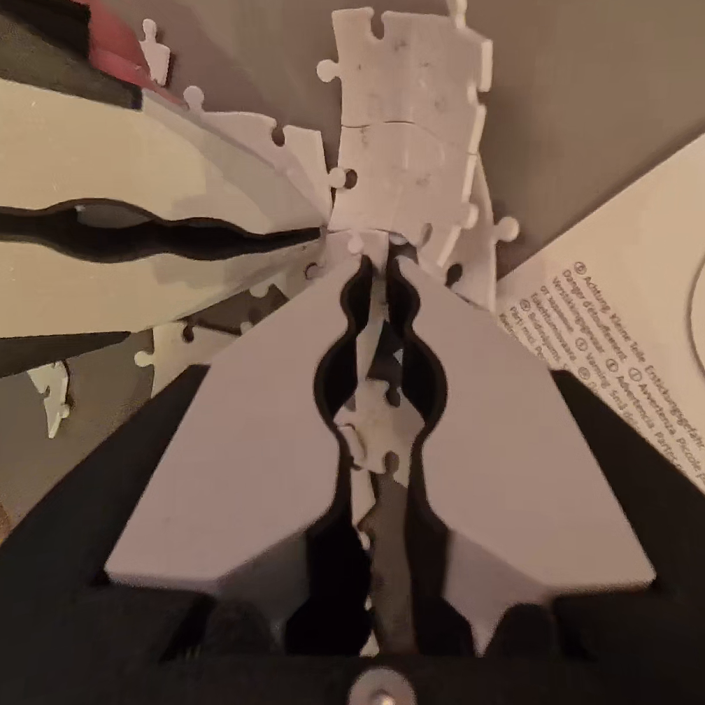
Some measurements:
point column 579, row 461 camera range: 7.8 cm.
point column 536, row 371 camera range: 9.4 cm.
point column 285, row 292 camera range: 17.4 cm.
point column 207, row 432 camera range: 8.5 cm.
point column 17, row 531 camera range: 7.2 cm.
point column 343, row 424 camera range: 16.5 cm.
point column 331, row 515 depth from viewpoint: 7.2 cm.
